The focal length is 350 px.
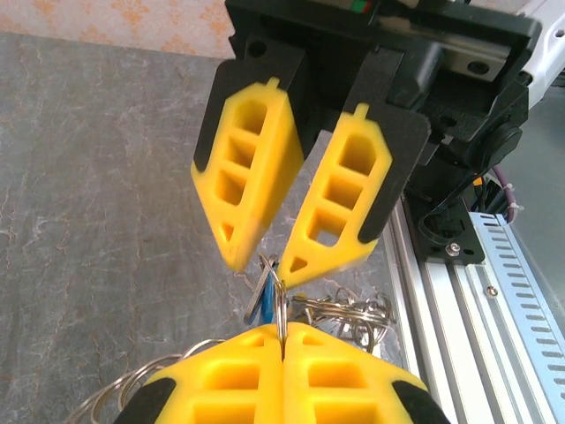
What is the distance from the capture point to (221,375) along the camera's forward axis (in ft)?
0.237

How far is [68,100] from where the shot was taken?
444mm

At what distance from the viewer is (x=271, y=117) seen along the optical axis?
0.110m

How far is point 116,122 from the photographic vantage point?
42.8cm

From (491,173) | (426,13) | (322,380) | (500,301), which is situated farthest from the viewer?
(491,173)

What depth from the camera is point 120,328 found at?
0.894 ft

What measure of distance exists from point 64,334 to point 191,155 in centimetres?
22.2

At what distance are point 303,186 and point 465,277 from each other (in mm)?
189

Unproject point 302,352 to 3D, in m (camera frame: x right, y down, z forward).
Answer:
(0.005, 0.030, 0.074)

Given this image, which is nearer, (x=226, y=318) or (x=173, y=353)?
(x=173, y=353)

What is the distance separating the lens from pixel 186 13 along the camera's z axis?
0.557 m

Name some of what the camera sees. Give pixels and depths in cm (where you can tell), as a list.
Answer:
- metal rail [459,309]: 31.7 cm
- blue key [267,305]

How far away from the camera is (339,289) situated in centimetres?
30.9

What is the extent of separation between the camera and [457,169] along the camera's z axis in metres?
0.335

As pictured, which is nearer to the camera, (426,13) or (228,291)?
(426,13)

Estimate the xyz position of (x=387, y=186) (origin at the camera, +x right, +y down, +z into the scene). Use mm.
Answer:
(32, -8, 100)

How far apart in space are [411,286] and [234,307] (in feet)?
0.545

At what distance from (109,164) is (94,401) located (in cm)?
24.0
